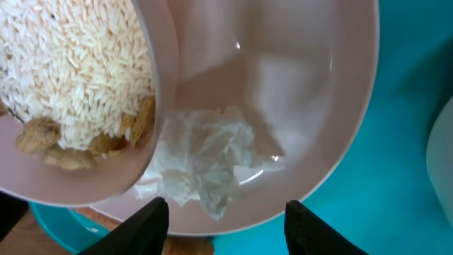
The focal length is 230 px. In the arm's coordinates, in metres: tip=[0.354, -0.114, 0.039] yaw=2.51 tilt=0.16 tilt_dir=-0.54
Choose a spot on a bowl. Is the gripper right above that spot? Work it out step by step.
Bowl: at (35, 181)
Going straight down, the gripper lands at: (228, 194)
Error right in the image: about -0.087 m
Error up in the image: about 0.004 m
Image right, in the arm's axes = (cos(yaw), sin(yaw)) = (cos(2.51), sin(2.51)) = (-0.807, 0.590)
Image up, in the arm's axes = (-sin(yaw), cos(yaw)) = (-0.590, -0.807)
Move = error right * image right + error up * image up = -0.087 * (-0.807, 0.590) + 0.004 * (-0.590, -0.807) = (0.068, -0.055) m
Goal = tip + move = (0.354, -0.114) + (0.068, -0.055) = (0.422, -0.169) m
Distance to move = sqrt(0.068^2 + (-0.055)^2) = 0.087 m
Lined up (within 0.02 m)? 0.087 >= 0.02, so no
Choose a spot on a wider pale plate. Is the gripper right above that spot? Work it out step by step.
Wider pale plate: at (279, 56)
Going straight down, the gripper lands at: (228, 194)
Error right in the image: about 0.017 m
Error up in the image: about 0.057 m
Image right, in the arm's axes = (cos(yaw), sin(yaw)) = (cos(2.51), sin(2.51)) = (-0.807, 0.590)
Image up, in the arm's axes = (-sin(yaw), cos(yaw)) = (-0.590, -0.807)
Move = error right * image right + error up * image up = 0.017 * (-0.807, 0.590) + 0.057 * (-0.590, -0.807) = (-0.047, -0.036) m
Goal = tip + move = (0.354, -0.114) + (-0.047, -0.036) = (0.307, -0.150) m
Distance to move = sqrt((-0.047)^2 + (-0.036)^2) = 0.059 m
Lined up (within 0.02 m)? 0.059 >= 0.02, so no
